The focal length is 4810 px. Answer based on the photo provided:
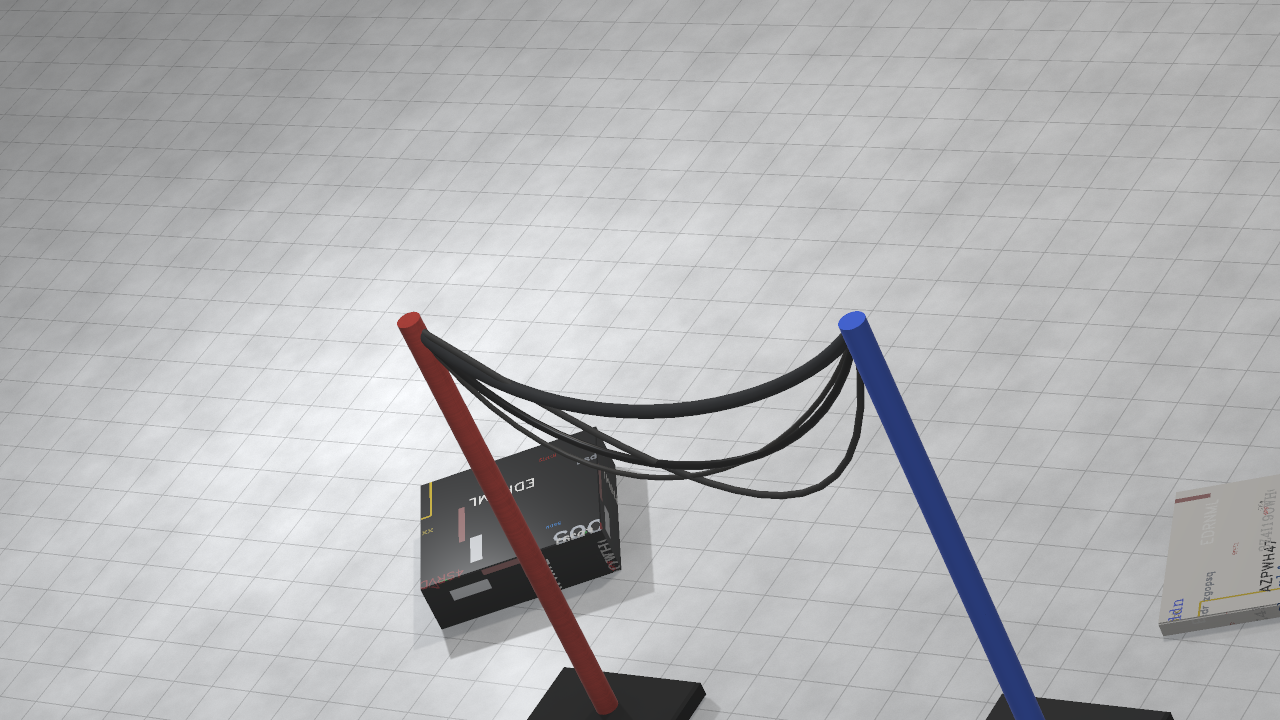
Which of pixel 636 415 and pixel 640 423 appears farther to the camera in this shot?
pixel 640 423

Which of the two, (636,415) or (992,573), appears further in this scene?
(992,573)

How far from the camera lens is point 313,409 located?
3.765 metres

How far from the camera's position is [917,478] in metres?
2.951

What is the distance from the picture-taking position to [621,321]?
3699 millimetres

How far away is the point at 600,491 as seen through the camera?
3.470 metres

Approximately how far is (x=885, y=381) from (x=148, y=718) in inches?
33.01

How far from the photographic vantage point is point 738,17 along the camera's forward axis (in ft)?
13.069

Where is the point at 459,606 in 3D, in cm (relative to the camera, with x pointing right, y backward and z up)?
(-13.0, -346.5, -17.7)

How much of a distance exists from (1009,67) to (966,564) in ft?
2.825

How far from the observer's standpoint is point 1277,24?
3679 mm

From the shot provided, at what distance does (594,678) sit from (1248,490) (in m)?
0.462

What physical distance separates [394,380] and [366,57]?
1.630ft

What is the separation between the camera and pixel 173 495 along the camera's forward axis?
3.745m

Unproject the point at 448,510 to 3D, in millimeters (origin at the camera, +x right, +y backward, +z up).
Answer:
(-140, -3518, -110)

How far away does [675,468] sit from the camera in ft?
10.100

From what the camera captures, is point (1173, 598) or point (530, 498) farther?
point (530, 498)
